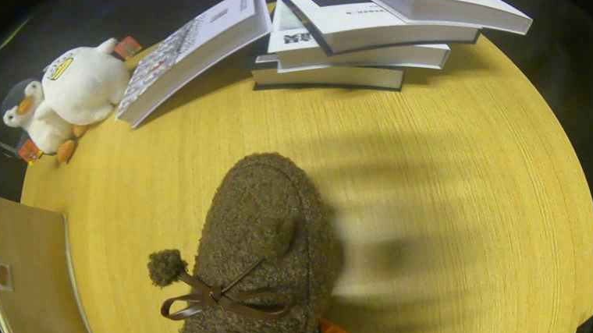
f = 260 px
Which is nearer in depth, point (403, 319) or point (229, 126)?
point (403, 319)
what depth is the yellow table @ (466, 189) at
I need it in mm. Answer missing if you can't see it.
196
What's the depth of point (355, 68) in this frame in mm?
237
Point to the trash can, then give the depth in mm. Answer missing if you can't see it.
missing
